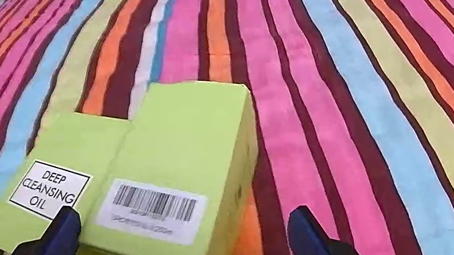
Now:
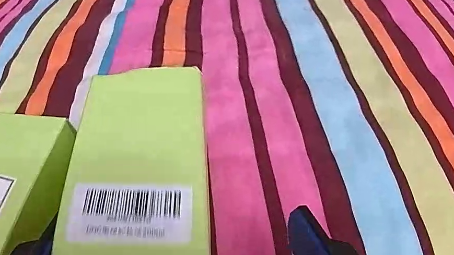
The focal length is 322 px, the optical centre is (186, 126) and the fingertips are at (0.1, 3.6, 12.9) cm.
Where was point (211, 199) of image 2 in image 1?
[273, 183]
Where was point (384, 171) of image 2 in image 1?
[417, 149]
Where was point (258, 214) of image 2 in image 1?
[316, 193]
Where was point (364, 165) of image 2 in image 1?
[400, 145]
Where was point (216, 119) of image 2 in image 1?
[267, 112]
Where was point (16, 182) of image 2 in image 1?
[92, 179]
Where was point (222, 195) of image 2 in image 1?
[282, 179]
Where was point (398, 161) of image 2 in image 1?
[428, 140]
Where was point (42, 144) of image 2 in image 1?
[104, 146]
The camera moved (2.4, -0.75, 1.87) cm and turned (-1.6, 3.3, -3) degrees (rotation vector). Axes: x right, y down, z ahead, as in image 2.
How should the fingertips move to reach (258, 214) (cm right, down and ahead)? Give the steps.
Same point in image 1: (316, 193)
Lens distortion: too large to triangulate
Estimated depth ~ 14.4 cm
Right of the camera ~ 3.4 cm
Down from the camera ~ 4.1 cm
Offset = (right, down, depth) - fingertips = (3.4, 4.1, 14.4) - (0.1, 3.6, 12.9) = (3.3, 0.5, 1.5) cm
Between the fingers? maybe
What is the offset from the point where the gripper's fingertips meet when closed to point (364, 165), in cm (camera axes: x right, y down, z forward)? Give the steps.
Same point in image 1: (400, 145)
Lens distortion: large, but it has little effect on this depth
With the camera's turn undone = (400, 145) rotated by (1.6, -3.3, 3) degrees = (373, 146)
Parallax in y = 146 - 165 = -19 px
Pixels from centre = 146 - 126 = 20 px
Depth = (focal length * move down - pixels from centre * move ahead) / parallax = (322 * (-0.75) - 20 * 1.87) / (-19) = (-241.5 - 37.4) / (-19) = -278.9 / (-19) = 14.7 cm
Right of the camera ~ 9.2 cm
Down from the camera ~ 2.0 cm
Offset = (right, down, depth) - fingertips = (9.2, 2.0, 14.7) - (0.1, 3.6, 12.9) = (9.1, -1.6, 1.8) cm
Between the fingers? no
